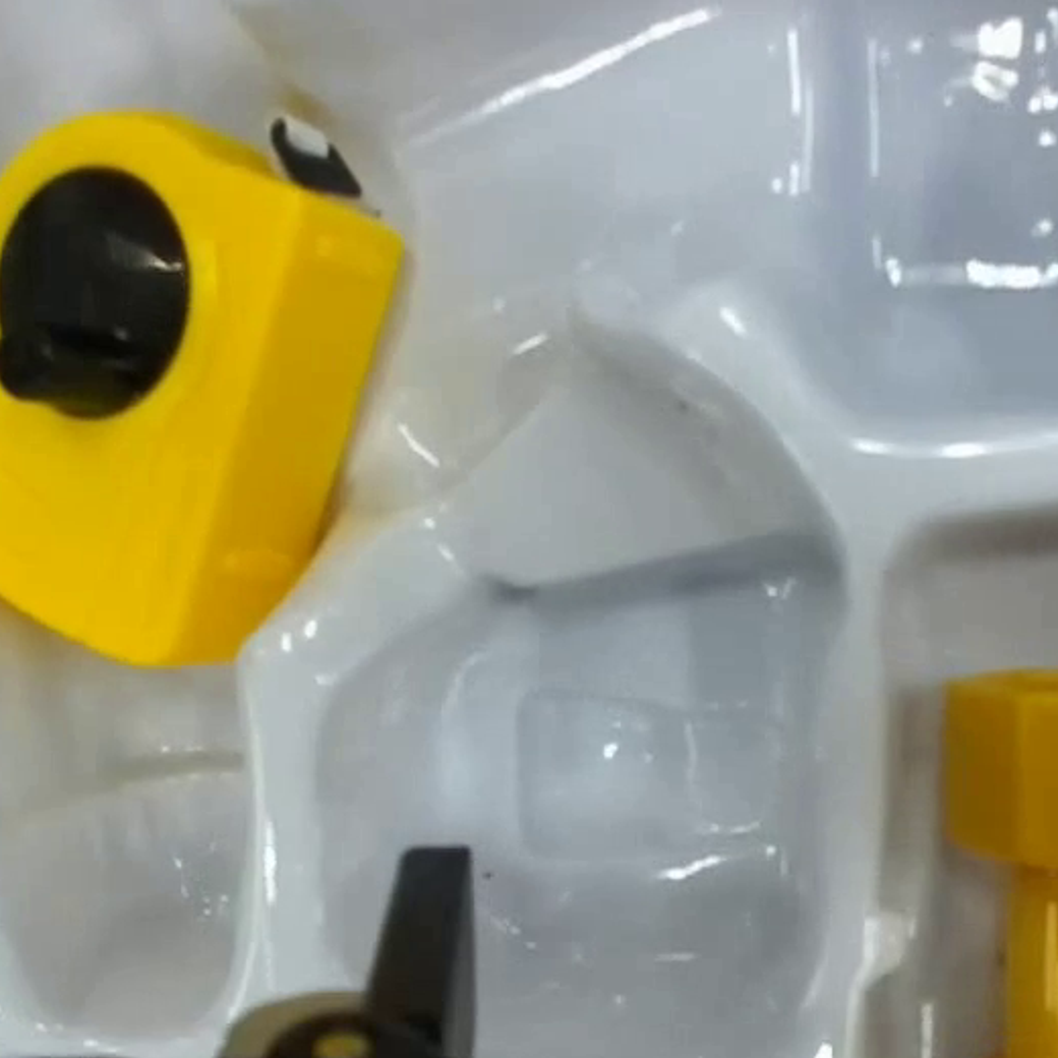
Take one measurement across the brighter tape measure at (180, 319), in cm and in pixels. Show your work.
Actual size ≈ 6.1 cm
Opposite edges: (165, 665), (189, 120)
Size in the image = √((189 - 165)² + (665 - 120)²) = 546 px
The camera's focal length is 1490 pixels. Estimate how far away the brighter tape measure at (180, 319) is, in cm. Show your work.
Depth = focal length × actual size / size in the image = 1490 × 6.1 / 546 = 16.6 cm
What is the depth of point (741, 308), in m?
0.158
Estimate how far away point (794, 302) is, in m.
0.165
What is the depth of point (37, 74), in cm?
18.2
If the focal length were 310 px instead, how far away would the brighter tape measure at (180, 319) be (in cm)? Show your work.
Depth = focal length × actual size / size in the image = 310 × 6.1 / 546 = 3.5 cm
